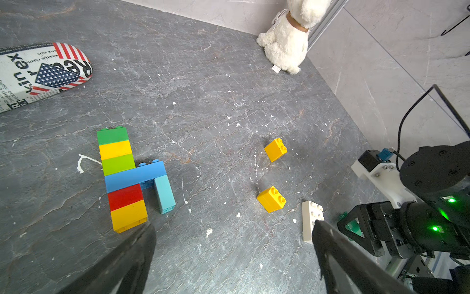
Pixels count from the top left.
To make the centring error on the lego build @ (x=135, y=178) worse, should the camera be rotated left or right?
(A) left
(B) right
(B) right
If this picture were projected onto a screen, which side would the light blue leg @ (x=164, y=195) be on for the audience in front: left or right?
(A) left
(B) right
(A) left
